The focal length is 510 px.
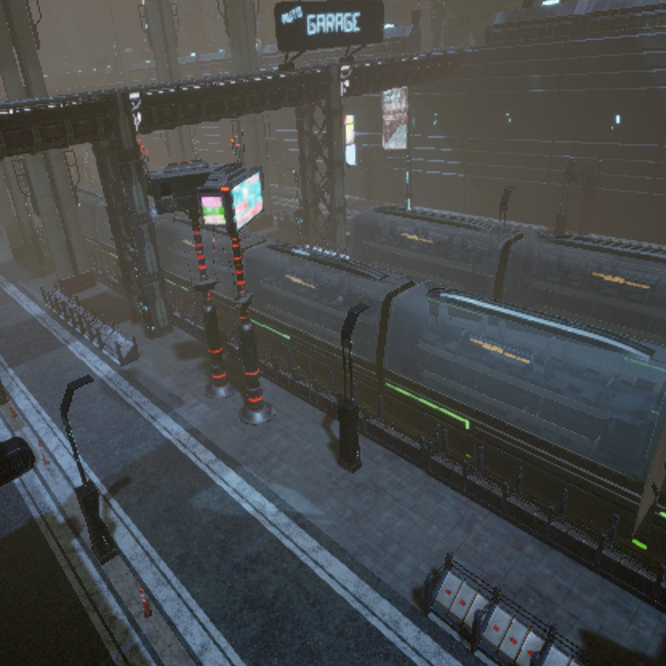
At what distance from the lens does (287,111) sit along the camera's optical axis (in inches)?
1976

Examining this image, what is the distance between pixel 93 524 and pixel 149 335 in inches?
517

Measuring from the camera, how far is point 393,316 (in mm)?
18323

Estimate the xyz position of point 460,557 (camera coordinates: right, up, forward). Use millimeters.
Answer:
(3261, -5917, 14926)

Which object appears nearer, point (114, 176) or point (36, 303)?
point (114, 176)

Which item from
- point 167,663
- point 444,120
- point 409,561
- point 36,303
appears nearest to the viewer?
point 167,663

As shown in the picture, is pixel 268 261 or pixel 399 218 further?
pixel 399 218

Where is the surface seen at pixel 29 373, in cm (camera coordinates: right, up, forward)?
(-1462, -196, 2316)

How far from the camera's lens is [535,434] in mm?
15964

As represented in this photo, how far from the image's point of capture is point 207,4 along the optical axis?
71.2 meters

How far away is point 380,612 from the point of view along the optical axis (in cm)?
1356

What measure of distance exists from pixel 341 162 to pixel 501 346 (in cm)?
1995

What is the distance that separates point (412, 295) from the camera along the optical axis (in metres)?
18.8

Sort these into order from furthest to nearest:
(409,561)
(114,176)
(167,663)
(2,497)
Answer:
(114,176) > (2,497) > (409,561) > (167,663)

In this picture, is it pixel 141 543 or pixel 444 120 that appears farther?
pixel 444 120

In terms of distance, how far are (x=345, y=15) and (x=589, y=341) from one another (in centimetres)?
1982

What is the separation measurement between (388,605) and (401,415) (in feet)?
23.7

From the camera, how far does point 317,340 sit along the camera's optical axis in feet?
69.4

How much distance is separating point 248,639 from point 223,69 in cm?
5671

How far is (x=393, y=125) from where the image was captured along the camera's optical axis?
4295 cm

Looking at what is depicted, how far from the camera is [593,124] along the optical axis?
1325 inches

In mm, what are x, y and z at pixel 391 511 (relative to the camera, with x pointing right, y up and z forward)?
(1613, -5236, 16236)

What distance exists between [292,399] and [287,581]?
7.94m
